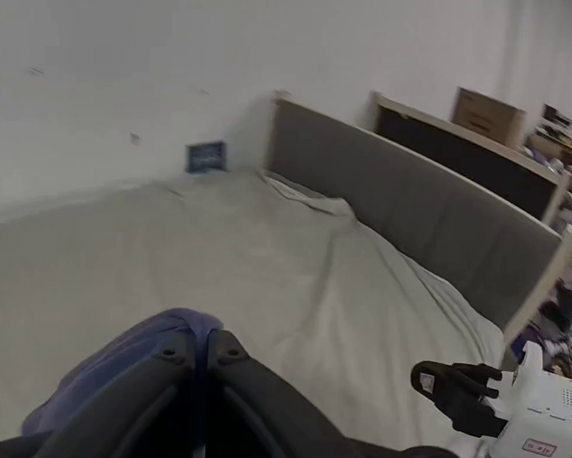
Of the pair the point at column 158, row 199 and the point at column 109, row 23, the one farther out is the point at column 158, row 199.
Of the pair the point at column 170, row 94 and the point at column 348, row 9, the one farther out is the point at column 348, row 9.
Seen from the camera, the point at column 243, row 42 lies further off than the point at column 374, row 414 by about 56.0 cm.
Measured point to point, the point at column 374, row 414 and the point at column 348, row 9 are 167.5 cm apart.
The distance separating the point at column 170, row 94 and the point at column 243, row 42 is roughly 36.8 cm.
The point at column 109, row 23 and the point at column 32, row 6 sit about 25.6 cm from each other.
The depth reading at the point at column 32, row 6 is 58.3 cm.
